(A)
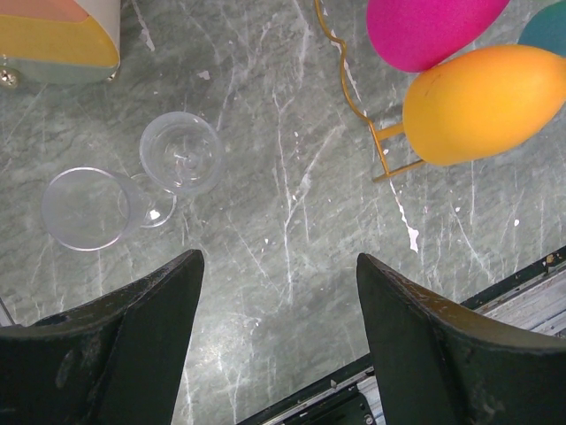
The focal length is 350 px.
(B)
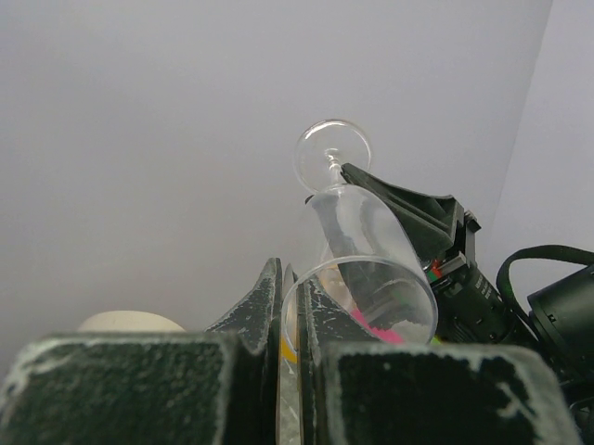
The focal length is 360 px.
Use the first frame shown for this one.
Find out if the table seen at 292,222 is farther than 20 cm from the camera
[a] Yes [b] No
a
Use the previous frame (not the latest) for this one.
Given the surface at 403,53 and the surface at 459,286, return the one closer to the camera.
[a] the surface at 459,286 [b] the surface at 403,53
b
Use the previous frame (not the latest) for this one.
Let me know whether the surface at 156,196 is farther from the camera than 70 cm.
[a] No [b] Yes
a
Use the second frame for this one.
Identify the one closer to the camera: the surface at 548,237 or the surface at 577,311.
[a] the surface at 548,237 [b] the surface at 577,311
b
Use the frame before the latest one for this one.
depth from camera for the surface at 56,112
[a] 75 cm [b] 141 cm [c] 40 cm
c
